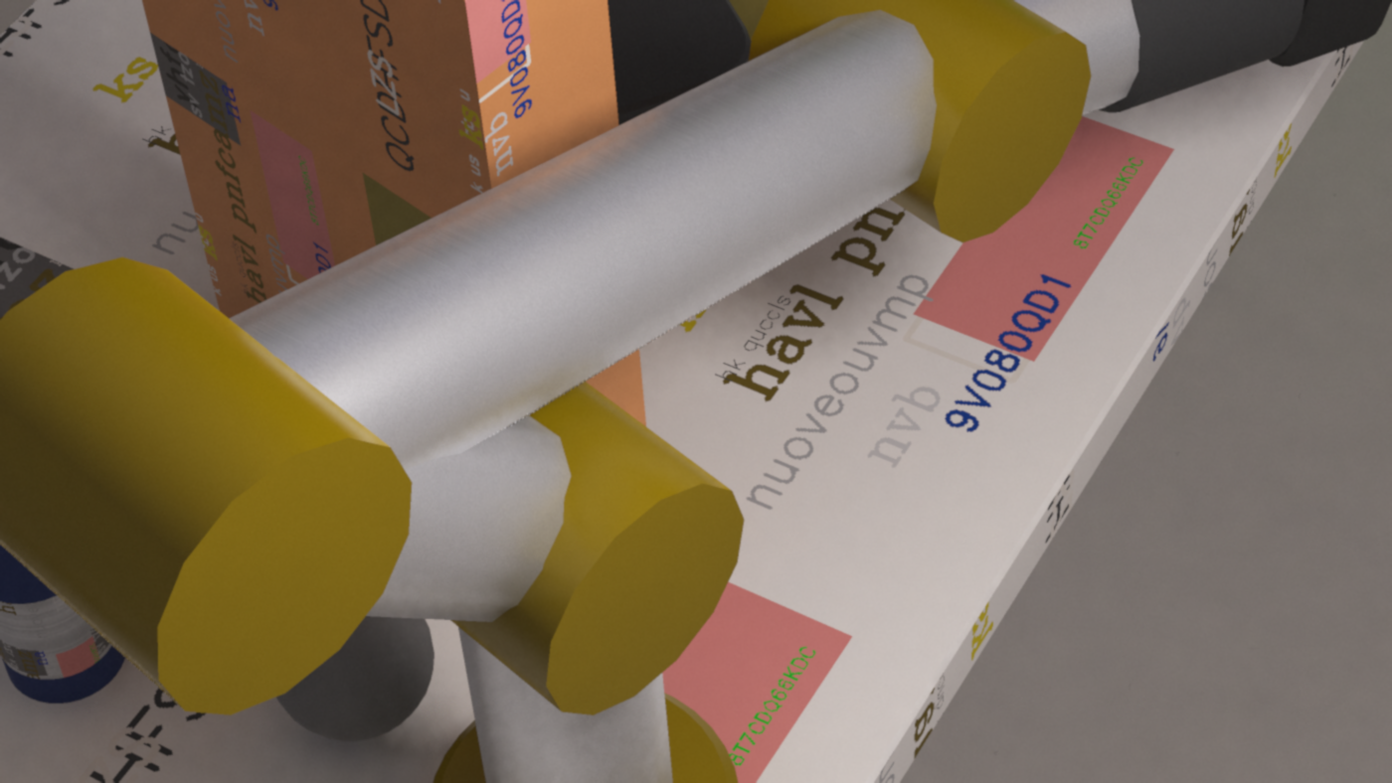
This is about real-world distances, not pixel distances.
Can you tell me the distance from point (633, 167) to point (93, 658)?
31.5 centimetres

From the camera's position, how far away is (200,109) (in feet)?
3.442

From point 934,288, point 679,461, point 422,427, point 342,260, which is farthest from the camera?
point 934,288

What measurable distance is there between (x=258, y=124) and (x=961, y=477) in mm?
285

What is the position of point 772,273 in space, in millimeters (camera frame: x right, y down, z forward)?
(30, -46, 1171)

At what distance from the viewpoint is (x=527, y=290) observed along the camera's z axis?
2.603 feet

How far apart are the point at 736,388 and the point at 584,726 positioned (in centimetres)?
26.4

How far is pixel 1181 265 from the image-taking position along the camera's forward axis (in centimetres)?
116.3

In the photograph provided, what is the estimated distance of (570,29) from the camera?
923mm

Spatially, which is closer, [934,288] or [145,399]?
[145,399]

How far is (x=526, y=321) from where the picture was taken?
790 millimetres

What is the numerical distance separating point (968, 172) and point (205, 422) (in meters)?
0.356

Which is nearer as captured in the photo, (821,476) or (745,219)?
(745,219)

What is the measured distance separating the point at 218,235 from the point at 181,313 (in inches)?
15.38

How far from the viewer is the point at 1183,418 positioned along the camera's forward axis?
210.6 centimetres

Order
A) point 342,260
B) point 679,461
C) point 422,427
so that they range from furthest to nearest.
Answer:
1. point 342,260
2. point 679,461
3. point 422,427

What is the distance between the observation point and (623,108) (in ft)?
4.003

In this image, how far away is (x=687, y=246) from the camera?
84.7cm

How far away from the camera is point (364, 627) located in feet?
3.287

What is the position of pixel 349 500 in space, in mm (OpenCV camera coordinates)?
(-82, 26, 709)

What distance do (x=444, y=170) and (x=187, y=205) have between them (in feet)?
0.950

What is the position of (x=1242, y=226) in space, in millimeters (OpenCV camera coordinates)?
(218, -66, 1204)

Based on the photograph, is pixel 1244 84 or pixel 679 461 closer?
pixel 679 461
